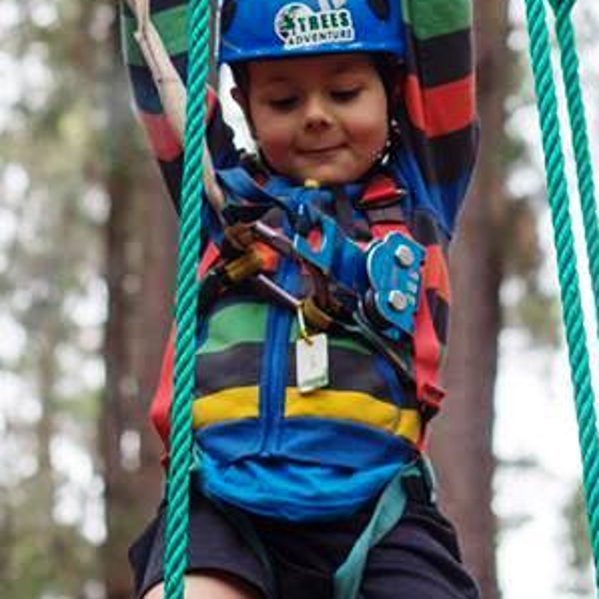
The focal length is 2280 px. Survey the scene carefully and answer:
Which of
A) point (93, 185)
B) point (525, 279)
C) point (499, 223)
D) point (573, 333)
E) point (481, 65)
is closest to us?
point (573, 333)

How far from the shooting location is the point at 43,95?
64.9ft

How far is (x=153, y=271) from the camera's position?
406 inches

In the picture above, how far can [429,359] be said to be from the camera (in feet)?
10.2

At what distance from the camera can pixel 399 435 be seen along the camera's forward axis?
121 inches

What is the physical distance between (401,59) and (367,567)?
0.76 meters

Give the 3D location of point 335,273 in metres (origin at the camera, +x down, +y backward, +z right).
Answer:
(-0.04, -3.13, 0.05)

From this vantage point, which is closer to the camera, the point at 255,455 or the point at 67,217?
the point at 255,455

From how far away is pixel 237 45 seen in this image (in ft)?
10.6

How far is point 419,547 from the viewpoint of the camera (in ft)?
9.89

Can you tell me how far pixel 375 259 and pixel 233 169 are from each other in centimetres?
30

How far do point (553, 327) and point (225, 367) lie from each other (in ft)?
51.8

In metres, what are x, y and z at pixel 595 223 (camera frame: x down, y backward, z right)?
(-0.10, -3.12, 0.41)

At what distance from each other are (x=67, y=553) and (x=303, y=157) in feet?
60.2

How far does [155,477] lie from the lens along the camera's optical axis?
9642 mm

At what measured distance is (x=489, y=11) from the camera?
8.34m

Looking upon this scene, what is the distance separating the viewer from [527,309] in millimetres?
18450

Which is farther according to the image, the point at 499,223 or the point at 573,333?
the point at 499,223

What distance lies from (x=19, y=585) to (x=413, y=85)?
59.5ft

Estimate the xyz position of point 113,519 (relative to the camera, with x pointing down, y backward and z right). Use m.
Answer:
(1.18, -12.24, -1.00)

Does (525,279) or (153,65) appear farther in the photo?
(525,279)

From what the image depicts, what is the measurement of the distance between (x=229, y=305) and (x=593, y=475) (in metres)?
0.68

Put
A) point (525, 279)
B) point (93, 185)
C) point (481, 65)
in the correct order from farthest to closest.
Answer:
point (93, 185) > point (525, 279) > point (481, 65)
